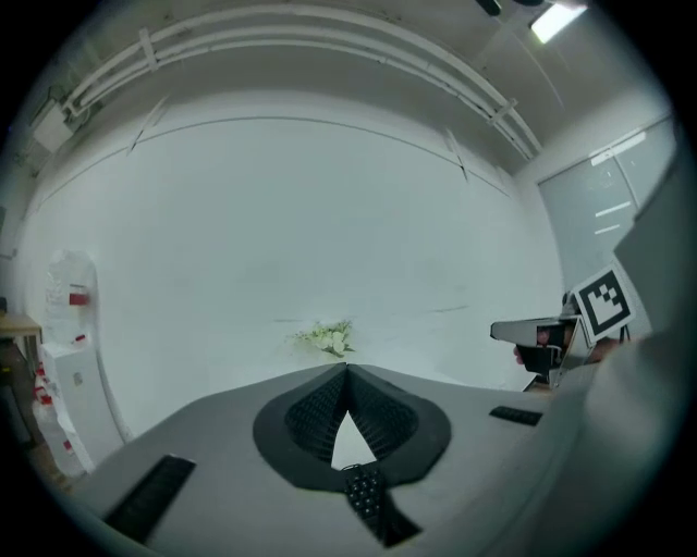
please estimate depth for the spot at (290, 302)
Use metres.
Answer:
The depth is 0.597 metres.
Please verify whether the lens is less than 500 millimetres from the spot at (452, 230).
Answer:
no
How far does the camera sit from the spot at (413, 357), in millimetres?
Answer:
It's roughly 696 millimetres from the lens.
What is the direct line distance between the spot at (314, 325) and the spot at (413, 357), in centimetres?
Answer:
They're about 49.3 centimetres apart.
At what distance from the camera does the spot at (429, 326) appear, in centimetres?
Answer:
The spot at (429, 326) sits about 74.4 centimetres away.
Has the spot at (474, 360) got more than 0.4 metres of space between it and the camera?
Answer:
yes
